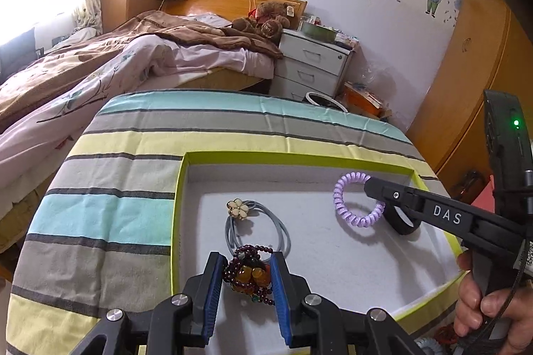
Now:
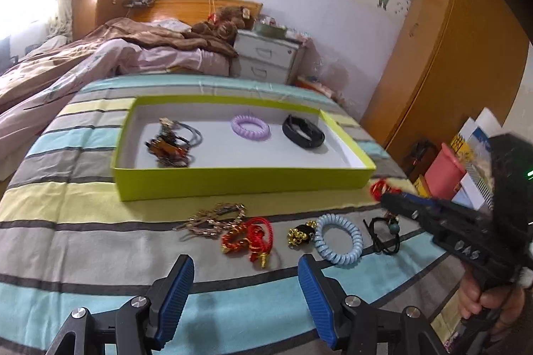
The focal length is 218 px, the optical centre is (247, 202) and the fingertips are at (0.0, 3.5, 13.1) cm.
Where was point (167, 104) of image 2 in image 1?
[230, 164]
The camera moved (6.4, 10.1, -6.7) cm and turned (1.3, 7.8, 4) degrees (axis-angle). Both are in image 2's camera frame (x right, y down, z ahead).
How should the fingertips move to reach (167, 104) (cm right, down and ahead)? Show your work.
In image 1: (230, 164)
Lens distortion: too large to triangulate
Estimated depth ≈ 25.0 cm
Right of the camera ≈ -10.5 cm
Down from the camera ≈ -12.7 cm
From the fingertips = (right, down, depth) - fingertips = (-10.5, -12.7, 25.0) - (0.0, 3.5, 13.1) = (-10.5, -16.2, 11.9) cm
Would the fingertips close on that exact spot? no
